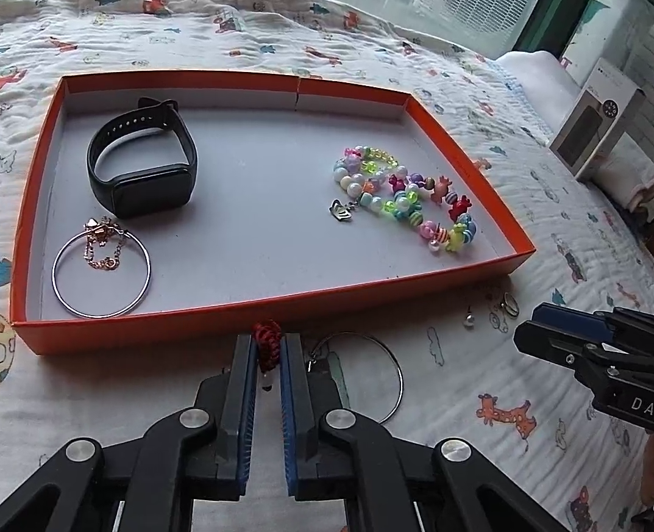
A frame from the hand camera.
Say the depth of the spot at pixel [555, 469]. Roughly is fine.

0.17 meters

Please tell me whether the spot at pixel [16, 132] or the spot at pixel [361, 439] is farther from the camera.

The spot at pixel [16, 132]

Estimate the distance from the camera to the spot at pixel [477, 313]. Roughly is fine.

0.22 meters

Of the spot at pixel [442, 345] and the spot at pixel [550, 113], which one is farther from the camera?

The spot at pixel [550, 113]

